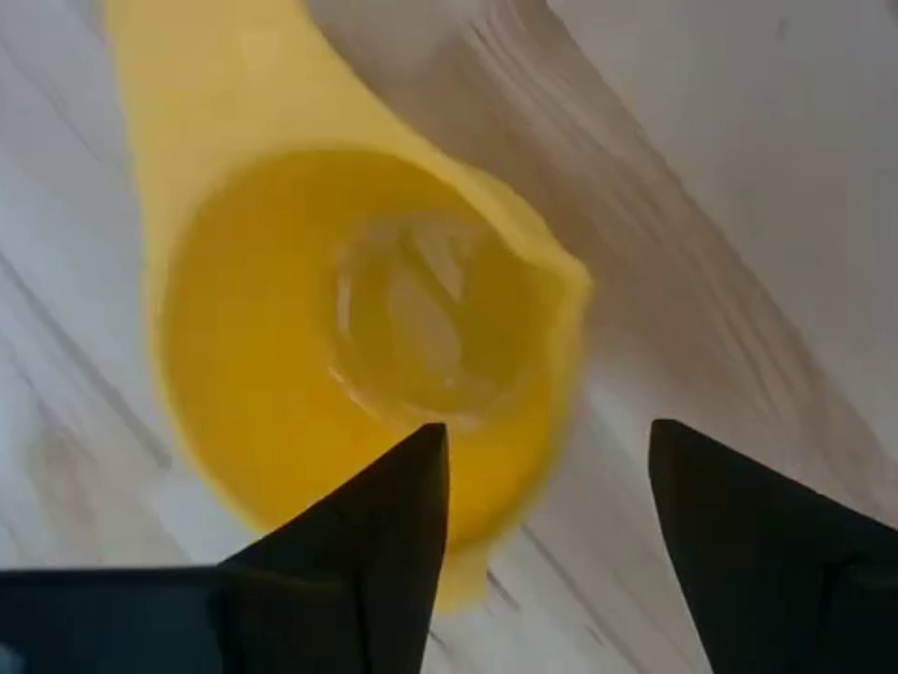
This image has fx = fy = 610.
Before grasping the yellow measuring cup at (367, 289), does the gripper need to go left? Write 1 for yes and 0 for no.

1

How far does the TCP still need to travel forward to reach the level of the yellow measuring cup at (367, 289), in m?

0.038 m

